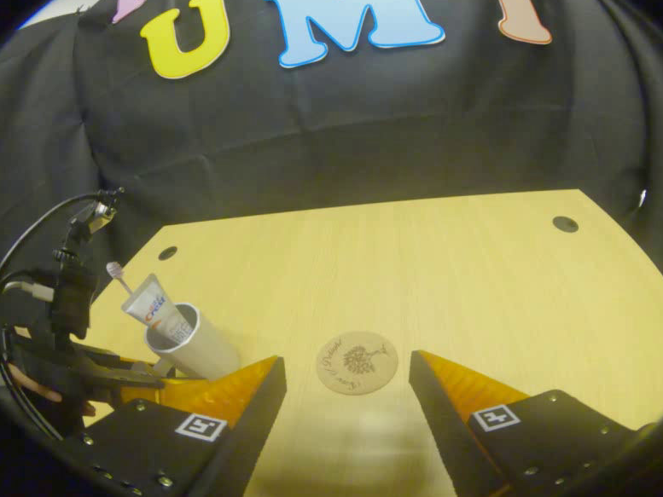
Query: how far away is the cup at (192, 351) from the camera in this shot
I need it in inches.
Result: 8.6
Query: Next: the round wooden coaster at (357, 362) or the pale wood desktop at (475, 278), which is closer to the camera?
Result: round wooden coaster
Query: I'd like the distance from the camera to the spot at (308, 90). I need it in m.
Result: 0.480
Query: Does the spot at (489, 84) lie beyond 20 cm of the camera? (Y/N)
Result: Y
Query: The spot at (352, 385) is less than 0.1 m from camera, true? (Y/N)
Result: N
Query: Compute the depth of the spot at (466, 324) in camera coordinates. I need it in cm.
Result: 28.4
